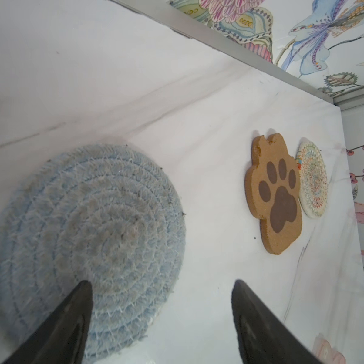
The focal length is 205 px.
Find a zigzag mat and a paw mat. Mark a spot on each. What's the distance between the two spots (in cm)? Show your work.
Zigzag mat: pixel (311, 179), depth ≈ 29.1 cm
Paw mat: pixel (275, 195), depth ≈ 22.3 cm
Difference across the image ≈ 9.1 cm
Depth difference = 29.1 - 22.3 = 6.8 cm
Straight-line distance = √(difference across the image² + depth difference²) = √(9.1² + 6.8²) = 11.4 cm
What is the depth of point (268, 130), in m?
0.243
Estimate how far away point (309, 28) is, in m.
0.272
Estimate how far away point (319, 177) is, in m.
0.308
